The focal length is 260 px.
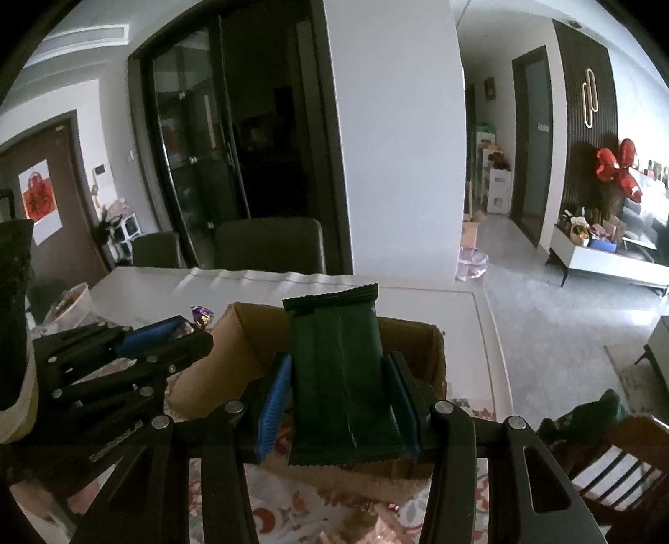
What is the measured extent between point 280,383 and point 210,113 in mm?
1754

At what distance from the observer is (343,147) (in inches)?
42.87

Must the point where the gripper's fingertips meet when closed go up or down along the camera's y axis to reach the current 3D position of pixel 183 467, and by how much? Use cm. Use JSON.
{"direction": "down", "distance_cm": 1.6}

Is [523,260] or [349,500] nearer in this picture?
[349,500]

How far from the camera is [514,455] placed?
0.049 metres

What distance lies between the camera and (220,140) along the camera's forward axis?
1.288m

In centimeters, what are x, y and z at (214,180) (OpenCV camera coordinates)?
(-83.0, -72.1, 147.3)

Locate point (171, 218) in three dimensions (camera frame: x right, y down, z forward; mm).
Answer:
(-1334, -556, 1698)

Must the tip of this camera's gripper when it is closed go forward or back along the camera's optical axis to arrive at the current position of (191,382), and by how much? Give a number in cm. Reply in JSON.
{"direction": "forward", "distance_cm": 8.3}

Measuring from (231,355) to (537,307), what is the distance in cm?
185.6

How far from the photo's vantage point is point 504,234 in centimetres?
229.2

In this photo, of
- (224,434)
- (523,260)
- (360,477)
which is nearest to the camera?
(224,434)

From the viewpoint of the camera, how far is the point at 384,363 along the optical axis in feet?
0.381

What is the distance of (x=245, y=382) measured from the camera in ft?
1.012

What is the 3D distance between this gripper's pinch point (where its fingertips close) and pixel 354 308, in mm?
27

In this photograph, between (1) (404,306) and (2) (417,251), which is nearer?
(1) (404,306)

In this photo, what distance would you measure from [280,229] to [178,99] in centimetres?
152.6

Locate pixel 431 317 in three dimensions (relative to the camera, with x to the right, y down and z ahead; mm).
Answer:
(169, 54, 447)

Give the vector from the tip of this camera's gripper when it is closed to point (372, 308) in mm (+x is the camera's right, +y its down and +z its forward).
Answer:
(16, -26, 3)

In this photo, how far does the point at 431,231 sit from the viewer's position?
1236mm

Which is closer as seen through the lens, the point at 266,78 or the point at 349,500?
the point at 349,500

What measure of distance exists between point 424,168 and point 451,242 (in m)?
0.411

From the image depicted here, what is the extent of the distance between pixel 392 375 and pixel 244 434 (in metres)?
0.062

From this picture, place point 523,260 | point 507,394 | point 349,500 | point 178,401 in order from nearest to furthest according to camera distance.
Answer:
point 178,401, point 349,500, point 507,394, point 523,260

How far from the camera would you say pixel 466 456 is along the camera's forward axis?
51 mm

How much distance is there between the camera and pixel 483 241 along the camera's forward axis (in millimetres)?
2210

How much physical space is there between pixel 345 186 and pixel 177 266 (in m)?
0.847
